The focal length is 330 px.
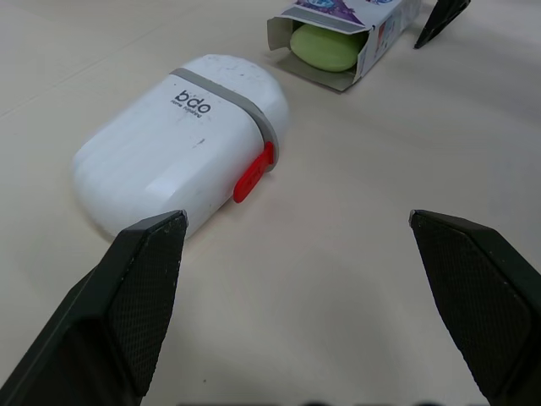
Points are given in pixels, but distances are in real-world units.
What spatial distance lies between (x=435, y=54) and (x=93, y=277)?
27.5 cm

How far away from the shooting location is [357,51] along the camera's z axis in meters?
0.217

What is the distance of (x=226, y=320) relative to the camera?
0.437ft

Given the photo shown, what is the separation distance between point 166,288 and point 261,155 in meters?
0.093

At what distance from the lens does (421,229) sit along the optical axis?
0.317 feet

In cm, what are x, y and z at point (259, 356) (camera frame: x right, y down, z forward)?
(-0.5, 5.7, 12.3)

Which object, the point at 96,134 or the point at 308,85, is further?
the point at 308,85

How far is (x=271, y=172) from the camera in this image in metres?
0.183

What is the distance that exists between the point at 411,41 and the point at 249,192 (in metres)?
0.192

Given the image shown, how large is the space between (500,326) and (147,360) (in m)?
0.072

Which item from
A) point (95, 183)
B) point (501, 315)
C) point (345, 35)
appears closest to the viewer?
point (501, 315)

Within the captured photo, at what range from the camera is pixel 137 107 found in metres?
0.156

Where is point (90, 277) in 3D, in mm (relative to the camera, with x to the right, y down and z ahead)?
(-35, 14, 63)

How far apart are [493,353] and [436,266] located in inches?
1.03

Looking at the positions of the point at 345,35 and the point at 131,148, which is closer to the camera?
the point at 131,148

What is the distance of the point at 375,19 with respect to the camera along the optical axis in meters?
0.206

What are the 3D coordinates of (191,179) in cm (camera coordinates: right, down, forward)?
(-3.3, -1.0, 13.7)

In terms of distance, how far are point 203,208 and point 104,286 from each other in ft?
0.283

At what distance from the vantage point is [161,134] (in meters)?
0.146

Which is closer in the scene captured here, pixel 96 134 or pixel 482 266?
pixel 482 266

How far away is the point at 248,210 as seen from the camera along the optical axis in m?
0.169

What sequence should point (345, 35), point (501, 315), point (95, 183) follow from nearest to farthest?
point (501, 315) < point (95, 183) < point (345, 35)

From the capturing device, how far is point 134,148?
0.465ft
